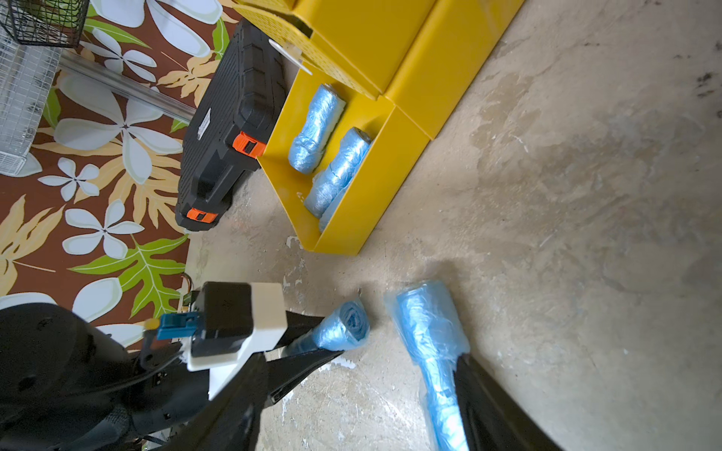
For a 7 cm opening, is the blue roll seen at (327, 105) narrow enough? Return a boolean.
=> True
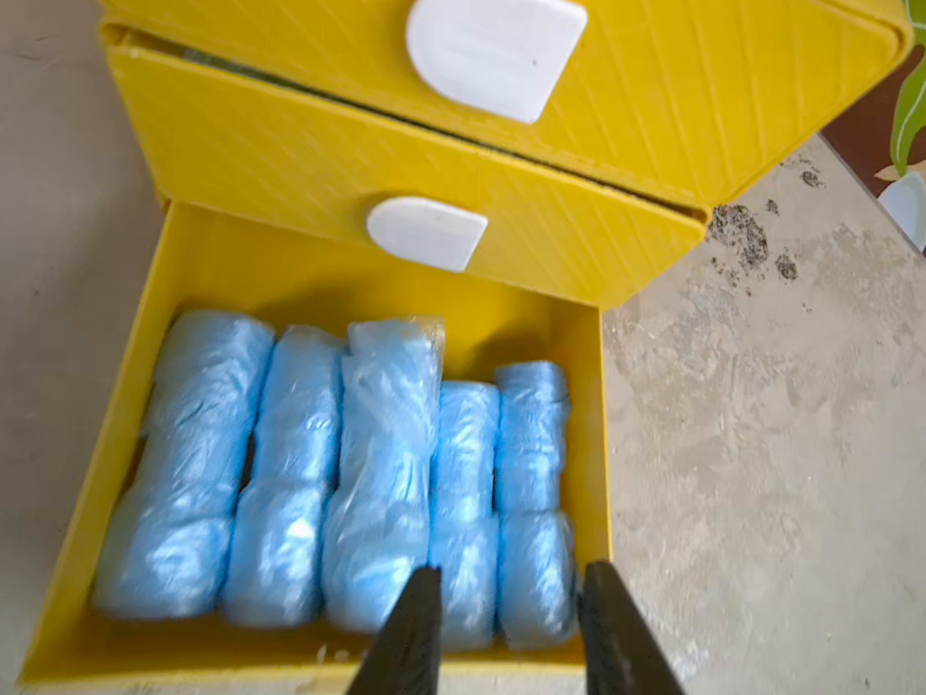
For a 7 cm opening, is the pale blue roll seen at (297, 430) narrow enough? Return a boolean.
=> True
